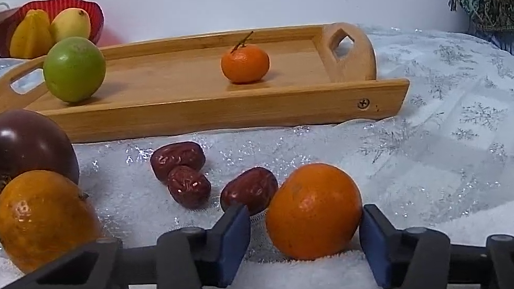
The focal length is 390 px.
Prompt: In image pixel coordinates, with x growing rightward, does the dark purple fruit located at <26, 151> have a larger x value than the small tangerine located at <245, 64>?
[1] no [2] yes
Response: 1

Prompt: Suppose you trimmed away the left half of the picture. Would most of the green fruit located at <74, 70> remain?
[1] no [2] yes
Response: 1

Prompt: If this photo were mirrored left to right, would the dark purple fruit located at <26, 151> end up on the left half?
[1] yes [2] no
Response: 2

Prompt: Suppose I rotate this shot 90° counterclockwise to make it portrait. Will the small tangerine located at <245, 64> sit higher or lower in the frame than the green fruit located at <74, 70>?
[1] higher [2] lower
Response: 1

